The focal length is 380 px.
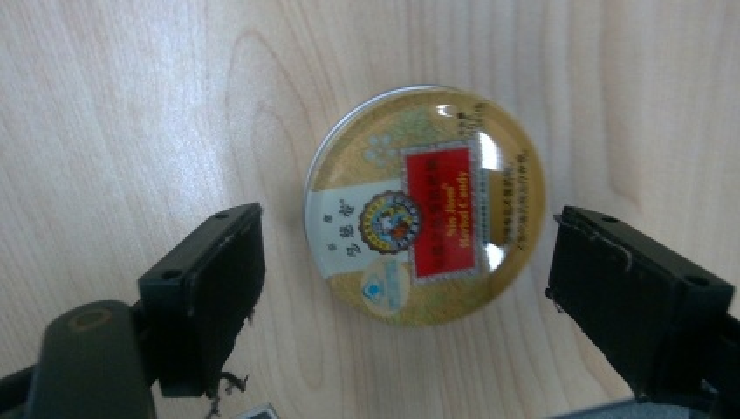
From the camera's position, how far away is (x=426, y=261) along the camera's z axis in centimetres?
11.1

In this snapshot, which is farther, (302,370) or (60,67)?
(302,370)

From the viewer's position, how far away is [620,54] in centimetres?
12.7

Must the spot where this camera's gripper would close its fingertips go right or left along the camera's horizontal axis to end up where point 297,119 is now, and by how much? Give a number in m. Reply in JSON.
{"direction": "left", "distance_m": 0.031}

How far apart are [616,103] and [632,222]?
4.7 centimetres

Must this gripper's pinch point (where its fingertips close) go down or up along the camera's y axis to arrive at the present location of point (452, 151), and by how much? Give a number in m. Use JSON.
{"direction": "up", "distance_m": 0.022}

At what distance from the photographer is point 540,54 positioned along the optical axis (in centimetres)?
12.3

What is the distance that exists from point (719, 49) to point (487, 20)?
0.284 feet

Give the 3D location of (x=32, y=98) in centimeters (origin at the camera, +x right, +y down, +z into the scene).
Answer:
(-9.3, -3.1, 10.4)

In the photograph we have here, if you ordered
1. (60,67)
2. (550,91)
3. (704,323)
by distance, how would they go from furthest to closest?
(550,91)
(60,67)
(704,323)

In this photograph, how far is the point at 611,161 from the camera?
138 mm

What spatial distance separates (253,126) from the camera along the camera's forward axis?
11.5 centimetres

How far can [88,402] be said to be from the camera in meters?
0.047

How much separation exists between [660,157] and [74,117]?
19.6 centimetres

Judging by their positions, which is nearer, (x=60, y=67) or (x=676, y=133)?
(x=60, y=67)

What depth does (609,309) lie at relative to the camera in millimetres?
79

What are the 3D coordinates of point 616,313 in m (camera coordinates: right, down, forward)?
(0.051, 0.021, 0.077)

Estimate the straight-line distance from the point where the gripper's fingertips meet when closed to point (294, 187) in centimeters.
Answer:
3.7

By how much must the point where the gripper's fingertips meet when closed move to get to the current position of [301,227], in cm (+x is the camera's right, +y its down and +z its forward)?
(-3.2, 0.0, 1.5)

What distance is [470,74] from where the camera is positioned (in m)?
0.121

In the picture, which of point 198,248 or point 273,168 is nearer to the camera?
point 198,248

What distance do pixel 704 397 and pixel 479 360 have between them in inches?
3.67

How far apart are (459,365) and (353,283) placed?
74 mm

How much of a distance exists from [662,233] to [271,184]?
15.2 centimetres

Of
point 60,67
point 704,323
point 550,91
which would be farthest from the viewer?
point 550,91

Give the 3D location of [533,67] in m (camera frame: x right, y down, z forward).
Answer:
(0.054, -0.046, 0.124)

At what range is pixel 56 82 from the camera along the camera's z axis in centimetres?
10.4
